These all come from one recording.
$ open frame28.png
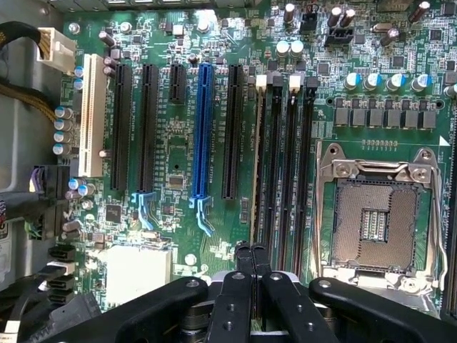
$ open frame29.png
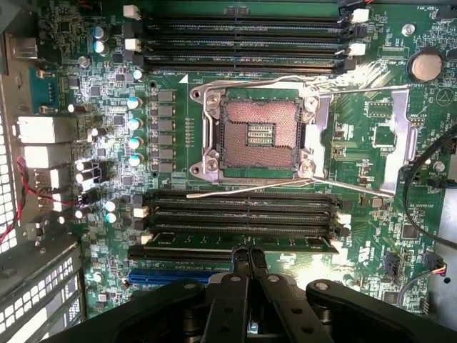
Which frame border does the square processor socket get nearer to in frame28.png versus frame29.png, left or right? Right
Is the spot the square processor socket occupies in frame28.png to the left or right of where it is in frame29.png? Right
